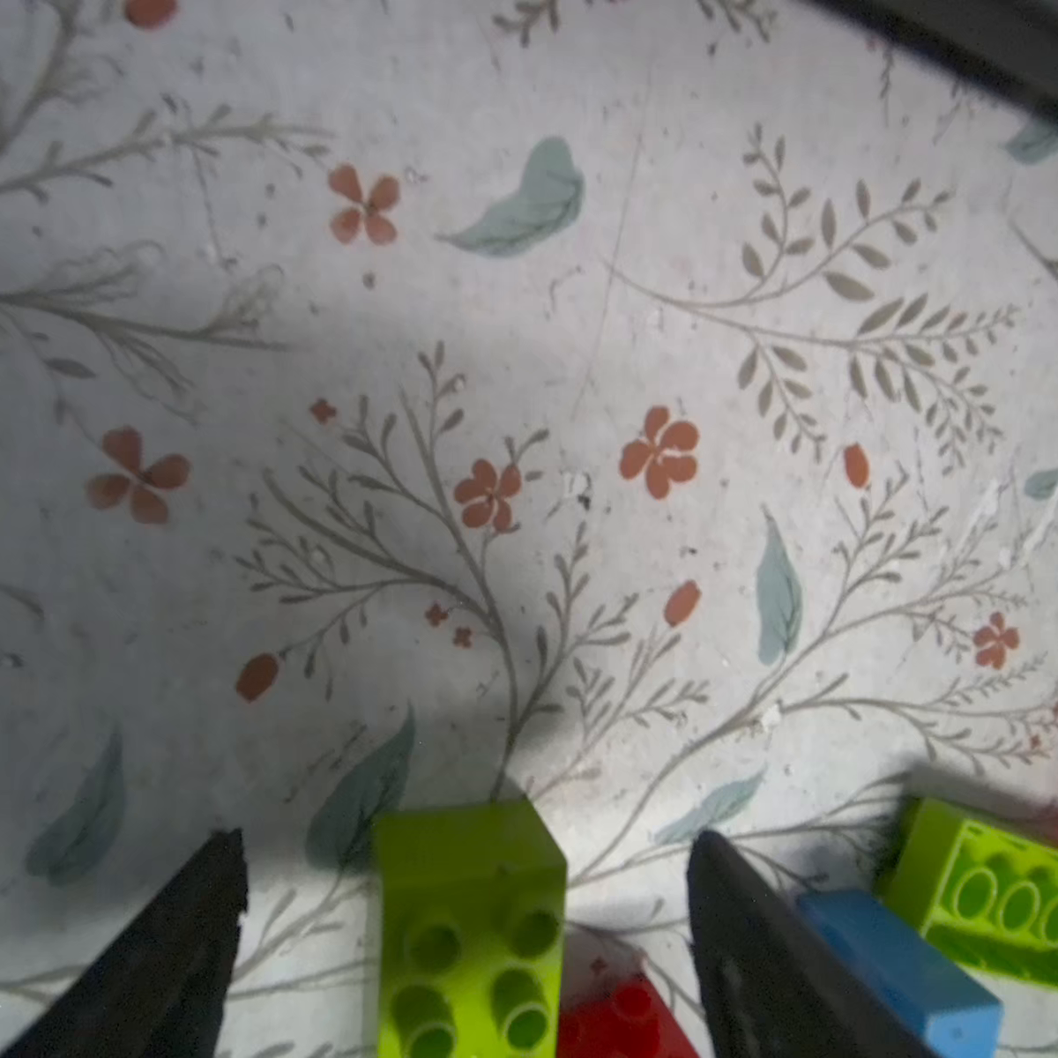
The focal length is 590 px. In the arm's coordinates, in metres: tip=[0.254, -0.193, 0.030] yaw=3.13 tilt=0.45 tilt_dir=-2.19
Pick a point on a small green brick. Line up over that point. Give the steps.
Small green brick: pixel (467, 924)
Where the gripper would land: (457, 853)
Offset right in the picture ~ 0.001 m
Offset up in the picture ~ -0.010 m
Picture right, in the arm's axes = (cos(yaw), sin(yaw)) = (cos(3.13), sin(3.13)) = (-1.000, 0.012)
Picture up, in the arm's axes = (-sin(yaw), cos(yaw)) = (-0.012, -1.000)
Move = offset right * picture right + offset up * picture up = 0.001 * (-1.000, 0.012) + (-0.010) * (-0.012, -1.000) = (-0.001, 0.010) m
Target = tip + move = (0.254, -0.193) + (-0.001, 0.010) = (0.253, -0.183) m
Length of the move = sqrt((-0.001)**2 + 0.010**2) = 0.010 m
Lined up before the move (within 0.02 m)? 0.010 < 0.02, so yes
